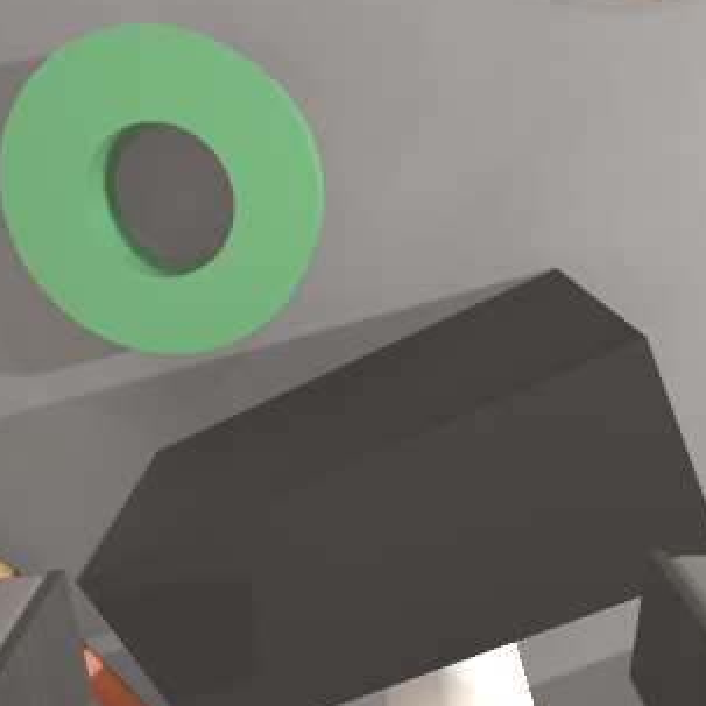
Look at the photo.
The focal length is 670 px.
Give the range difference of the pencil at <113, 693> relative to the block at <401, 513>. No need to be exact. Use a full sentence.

With the block at <401, 513> set to zero depth, the pencil at <113, 693> sits at 0.08 meters.

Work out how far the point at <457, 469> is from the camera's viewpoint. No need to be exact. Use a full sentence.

In this image, the depth of the point at <457, 469> is roughly 0.12 meters.

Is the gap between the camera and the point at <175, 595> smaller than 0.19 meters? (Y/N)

Y

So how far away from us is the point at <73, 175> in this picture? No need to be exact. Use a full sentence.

From where the picture was taken, the point at <73, 175> is about 0.14 meters away.

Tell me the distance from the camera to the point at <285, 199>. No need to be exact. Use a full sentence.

The distance between the camera and the point at <285, 199> comes out to 0.14 meters.

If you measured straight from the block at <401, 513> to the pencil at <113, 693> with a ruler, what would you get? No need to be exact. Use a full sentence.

As the crow flies, the block at <401, 513> to the pencil at <113, 693> is 0.14 meters.

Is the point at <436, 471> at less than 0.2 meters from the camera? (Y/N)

Y

